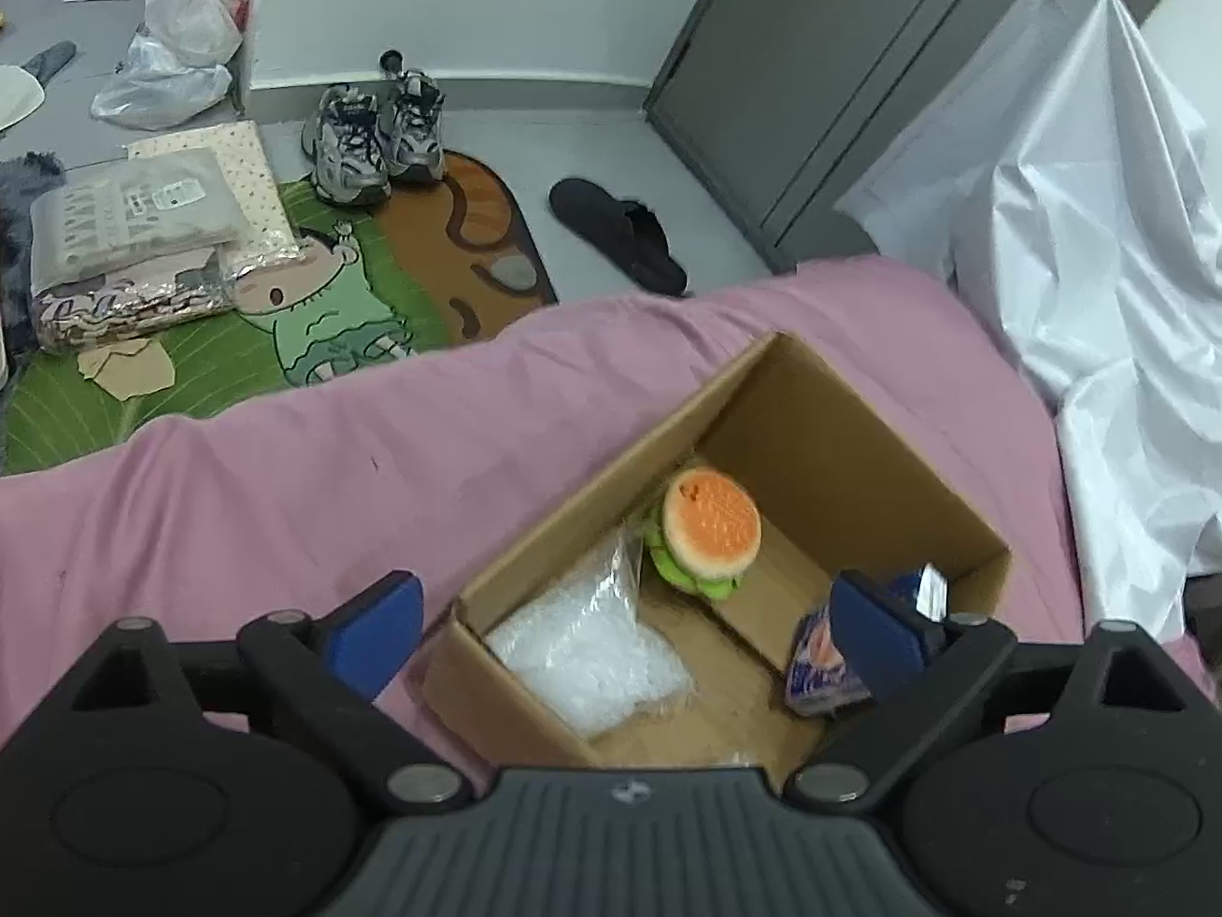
Report the longest visible dimension of the black slipper.
Answer:
28.8 cm.
Is it the black slipper or the open cardboard box that's farther from the camera?
Answer:
The black slipper.
Which is nearer to us in this shot, the plush hamburger or the cartoon mat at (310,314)?
Answer:
The plush hamburger.
Is it the pink bedsheet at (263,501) or the white sheet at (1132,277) that's closer to the camera?
Answer:
The pink bedsheet.
